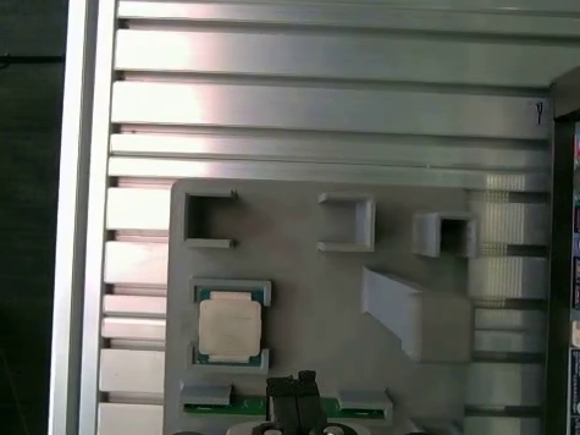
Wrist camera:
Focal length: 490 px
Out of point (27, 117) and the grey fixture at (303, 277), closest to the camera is the grey fixture at (303, 277).
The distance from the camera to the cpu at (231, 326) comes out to 13.2 inches.
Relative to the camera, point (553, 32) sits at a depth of 14.6 inches.
